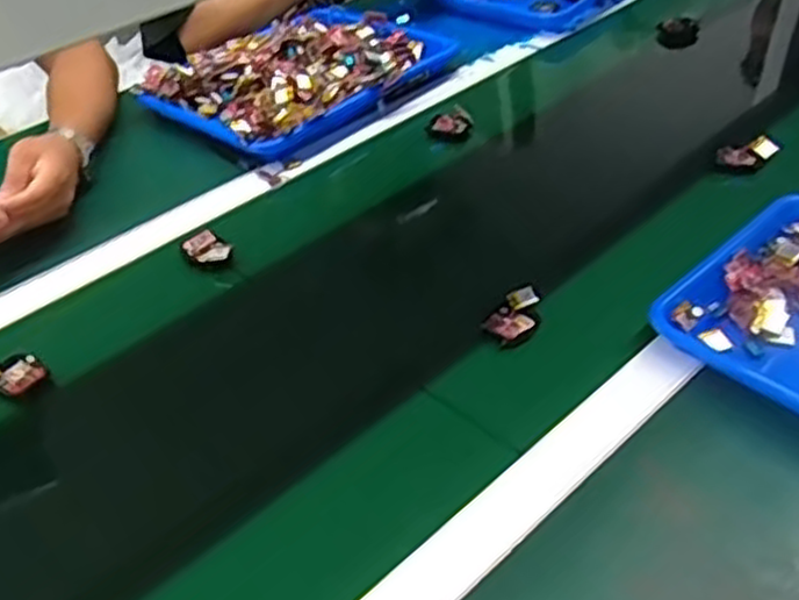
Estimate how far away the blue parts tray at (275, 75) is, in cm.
99.4
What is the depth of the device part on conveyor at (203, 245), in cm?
77.3
